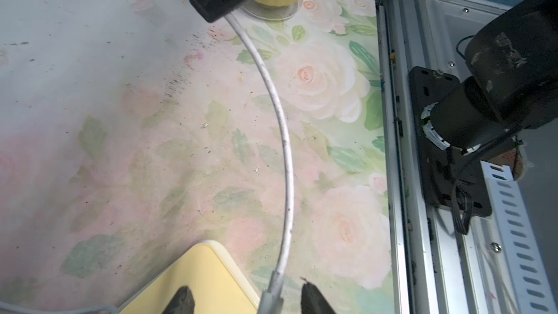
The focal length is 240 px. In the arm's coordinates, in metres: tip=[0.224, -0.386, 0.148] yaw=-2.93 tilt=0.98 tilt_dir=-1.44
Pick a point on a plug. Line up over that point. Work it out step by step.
Plug: pixel (267, 313)
Going straight down, the gripper lands at: (231, 290)
Offset right in the picture ≈ 0.008 m
Offset up in the picture ≈ -0.008 m
Picture right, in the arm's axes = (cos(yaw), sin(yaw)) = (cos(-2.93), sin(-2.93)) = (-0.978, -0.210)
Picture up, in the arm's axes = (-sin(yaw), cos(yaw)) = (0.210, -0.978)
Move = offset right · picture right + offset up · picture up = 0.008 · (-0.978, -0.210) + (-0.008) · (0.210, -0.978) = (-0.010, 0.006) m
Target = tip + move = (0.224, -0.386) + (-0.010, 0.006) = (0.214, -0.380) m
Distance to move = √((-0.010)² + 0.006²) = 0.012 m
Lined up to begin with (within 0.02 m)? 0.012 < 0.02, so yes
